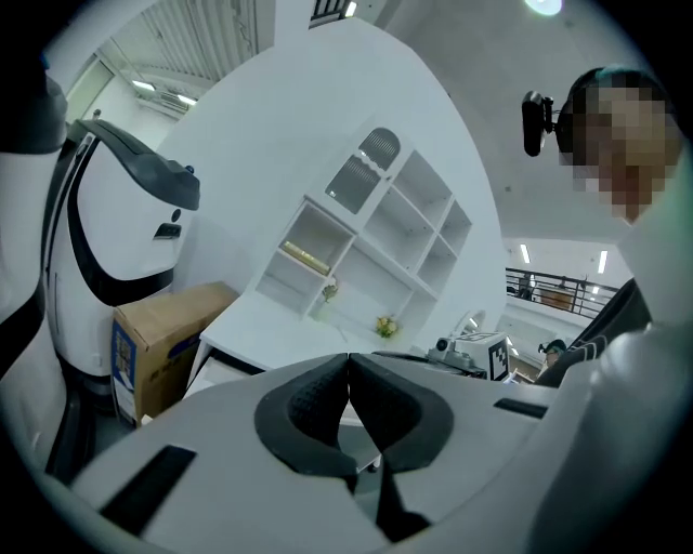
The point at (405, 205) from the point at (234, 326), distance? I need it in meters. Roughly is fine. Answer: roughly 0.99 m
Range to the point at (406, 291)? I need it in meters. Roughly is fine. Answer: roughly 1.24 m
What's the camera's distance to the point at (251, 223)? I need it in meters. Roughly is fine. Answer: roughly 0.85 m
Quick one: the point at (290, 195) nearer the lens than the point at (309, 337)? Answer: no
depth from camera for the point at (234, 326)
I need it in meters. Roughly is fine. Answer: roughly 0.43 m
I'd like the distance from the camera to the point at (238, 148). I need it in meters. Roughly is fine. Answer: roughly 0.74 m
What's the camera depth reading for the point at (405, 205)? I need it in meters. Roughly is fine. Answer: roughly 0.88 m
